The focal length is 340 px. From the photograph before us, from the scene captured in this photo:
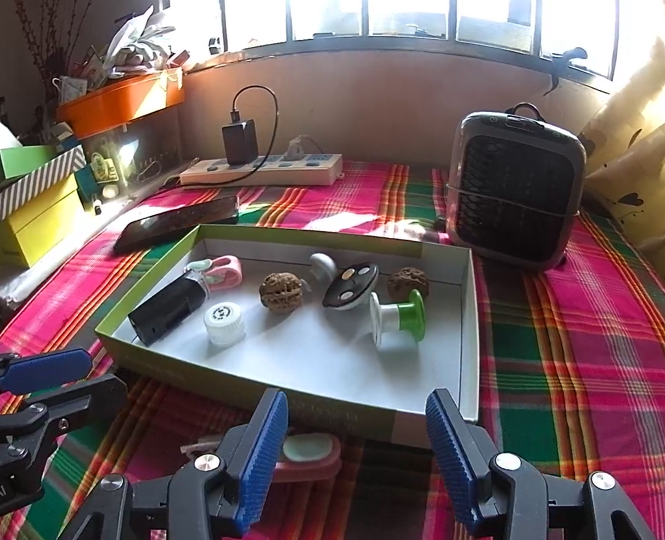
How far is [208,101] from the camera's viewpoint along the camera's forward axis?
59.7cm

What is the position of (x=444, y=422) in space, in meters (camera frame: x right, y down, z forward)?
(0.033, 0.045, 0.089)

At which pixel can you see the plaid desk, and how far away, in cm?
[603,339], 20.1 cm

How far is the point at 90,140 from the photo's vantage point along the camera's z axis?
51.0 centimetres

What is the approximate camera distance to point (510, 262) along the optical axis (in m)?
0.272

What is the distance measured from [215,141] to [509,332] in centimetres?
64.2

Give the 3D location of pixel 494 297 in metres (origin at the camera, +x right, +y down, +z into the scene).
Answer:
(0.129, 0.019, 0.248)

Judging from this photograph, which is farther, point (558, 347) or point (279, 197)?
point (279, 197)

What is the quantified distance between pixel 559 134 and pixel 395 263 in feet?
0.578

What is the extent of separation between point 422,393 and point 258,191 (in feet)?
1.196

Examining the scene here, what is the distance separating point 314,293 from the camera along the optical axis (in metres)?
0.259

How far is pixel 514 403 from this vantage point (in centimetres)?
16.9

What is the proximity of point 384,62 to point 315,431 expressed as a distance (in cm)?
53.2

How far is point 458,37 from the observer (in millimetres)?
418

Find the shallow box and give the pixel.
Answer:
(470, 328)

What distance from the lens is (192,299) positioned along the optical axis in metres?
0.238

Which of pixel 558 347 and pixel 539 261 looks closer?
pixel 558 347

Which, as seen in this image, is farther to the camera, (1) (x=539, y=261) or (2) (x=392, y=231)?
(2) (x=392, y=231)

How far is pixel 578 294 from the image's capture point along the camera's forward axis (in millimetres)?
245
